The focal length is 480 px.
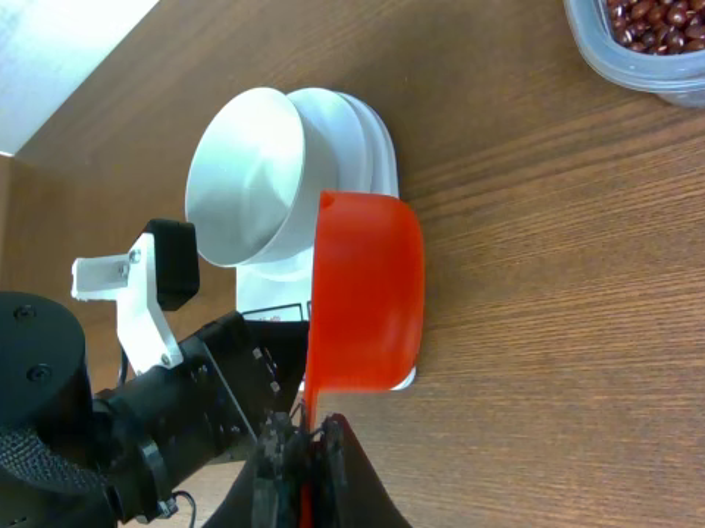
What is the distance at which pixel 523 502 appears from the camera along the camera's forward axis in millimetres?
257

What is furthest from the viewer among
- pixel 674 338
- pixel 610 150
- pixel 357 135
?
pixel 357 135

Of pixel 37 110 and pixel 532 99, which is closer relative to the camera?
pixel 532 99

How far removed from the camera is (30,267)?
76.5 cm

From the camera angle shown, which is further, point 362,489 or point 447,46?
point 447,46

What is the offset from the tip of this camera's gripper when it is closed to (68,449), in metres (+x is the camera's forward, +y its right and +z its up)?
(0.046, -0.081, -0.023)

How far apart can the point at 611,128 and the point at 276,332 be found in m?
0.213

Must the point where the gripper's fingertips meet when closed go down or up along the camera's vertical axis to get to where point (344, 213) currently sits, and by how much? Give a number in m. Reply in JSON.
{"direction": "up", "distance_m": 0.046}

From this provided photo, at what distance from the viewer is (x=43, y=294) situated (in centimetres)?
71.1

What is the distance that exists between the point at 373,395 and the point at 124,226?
1.364 feet

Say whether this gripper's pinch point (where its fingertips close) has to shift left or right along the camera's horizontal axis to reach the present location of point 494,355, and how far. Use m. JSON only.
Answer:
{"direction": "right", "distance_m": 0.088}

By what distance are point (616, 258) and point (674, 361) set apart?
54 millimetres

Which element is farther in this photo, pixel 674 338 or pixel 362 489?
pixel 674 338

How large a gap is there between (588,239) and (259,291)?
0.230 meters

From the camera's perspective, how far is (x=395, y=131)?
0.344 m

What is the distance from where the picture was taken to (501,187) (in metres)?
0.291

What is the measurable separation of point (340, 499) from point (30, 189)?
97.7 centimetres

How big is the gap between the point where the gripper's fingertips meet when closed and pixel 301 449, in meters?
0.017

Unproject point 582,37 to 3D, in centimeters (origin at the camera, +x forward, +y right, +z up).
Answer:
(20.2, 9.4, 9.3)

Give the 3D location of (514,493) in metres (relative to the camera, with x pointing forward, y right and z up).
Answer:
(0.260, 0.086, -0.123)

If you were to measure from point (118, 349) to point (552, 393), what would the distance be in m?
0.475

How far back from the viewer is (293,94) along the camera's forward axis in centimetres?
35.8

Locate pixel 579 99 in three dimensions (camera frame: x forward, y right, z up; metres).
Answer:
(0.271, 0.124, 0.091)

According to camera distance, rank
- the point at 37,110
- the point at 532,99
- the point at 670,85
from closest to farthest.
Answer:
the point at 670,85, the point at 532,99, the point at 37,110

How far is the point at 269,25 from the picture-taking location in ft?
1.496

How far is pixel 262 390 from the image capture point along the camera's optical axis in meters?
0.232

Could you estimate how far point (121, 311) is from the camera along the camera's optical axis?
10.01 inches
